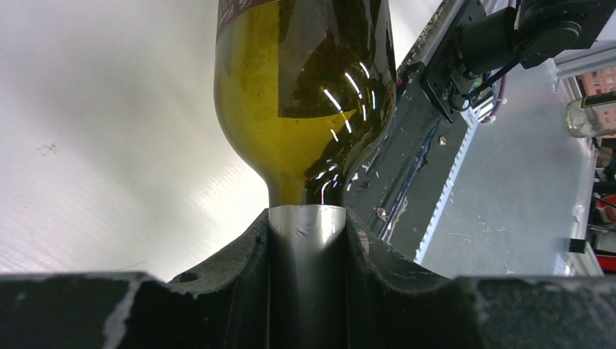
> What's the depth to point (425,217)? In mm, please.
roughly 335 mm
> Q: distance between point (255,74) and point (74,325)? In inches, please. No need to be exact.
roughly 3 in
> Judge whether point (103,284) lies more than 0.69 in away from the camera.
yes
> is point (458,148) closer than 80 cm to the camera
yes
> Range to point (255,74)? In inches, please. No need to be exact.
roughly 4 in
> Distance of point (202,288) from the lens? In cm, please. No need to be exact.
roughly 6 cm
